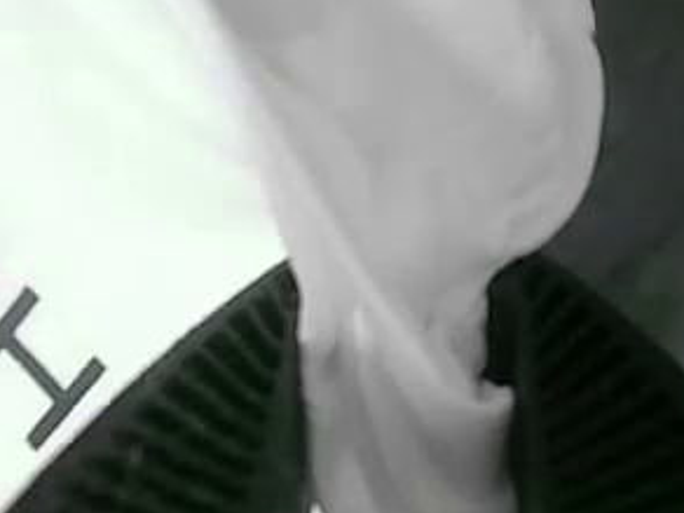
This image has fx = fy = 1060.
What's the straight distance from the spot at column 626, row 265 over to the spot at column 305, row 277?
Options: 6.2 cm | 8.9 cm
6.2 cm
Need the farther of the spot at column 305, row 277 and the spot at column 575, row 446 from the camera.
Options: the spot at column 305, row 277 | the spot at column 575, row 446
the spot at column 305, row 277
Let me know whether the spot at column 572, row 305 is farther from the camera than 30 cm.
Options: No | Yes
No
